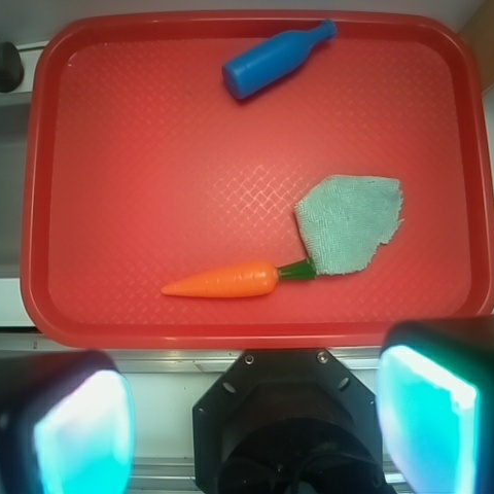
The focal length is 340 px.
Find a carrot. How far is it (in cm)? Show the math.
Location: (252, 278)
Edge pixels: (161, 289), (315, 272)
Size in the image = sqrt((315 - 161)^2 + (289 - 272)^2) = 155 px
Physical size ≈ 12.4 cm
Distance = focal length * physical size / size in the image = 340 * 12.4 / 155 = 27.2 cm
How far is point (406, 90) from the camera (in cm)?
31.1
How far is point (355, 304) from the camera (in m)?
0.291
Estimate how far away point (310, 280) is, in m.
0.291
